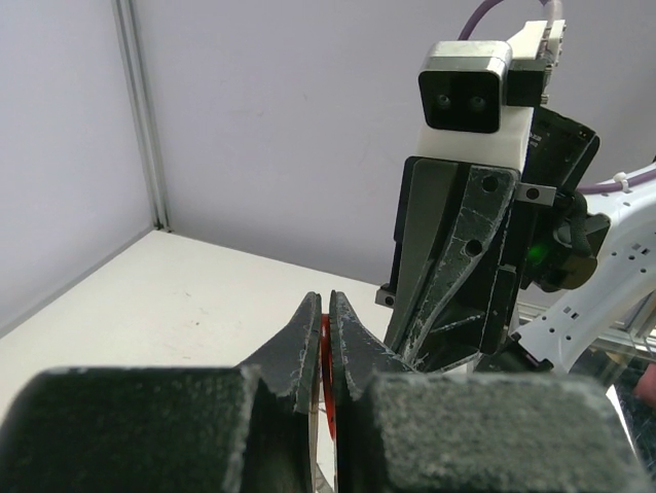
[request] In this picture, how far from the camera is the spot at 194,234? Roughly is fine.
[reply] roughly 97 cm
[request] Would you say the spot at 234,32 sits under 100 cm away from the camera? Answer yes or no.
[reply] yes
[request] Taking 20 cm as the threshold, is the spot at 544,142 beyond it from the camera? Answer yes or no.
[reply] yes
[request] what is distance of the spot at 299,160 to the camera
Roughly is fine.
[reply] roughly 77 cm
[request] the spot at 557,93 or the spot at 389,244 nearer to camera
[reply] the spot at 557,93
